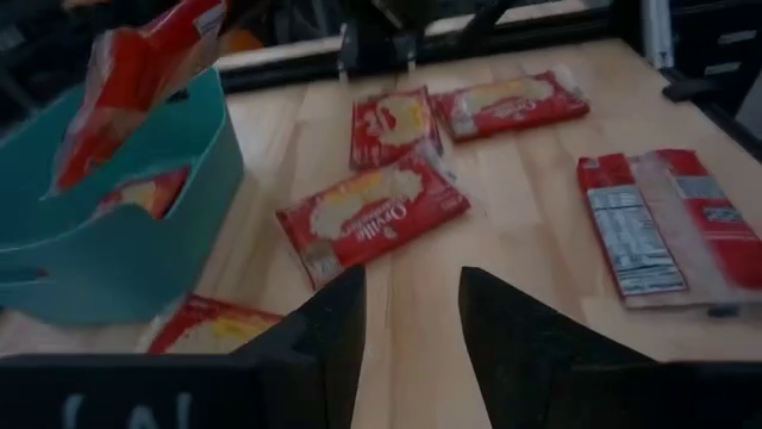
The overall length of the red popcorn bag located at (361, 218) works out to 16.8 centimetres.
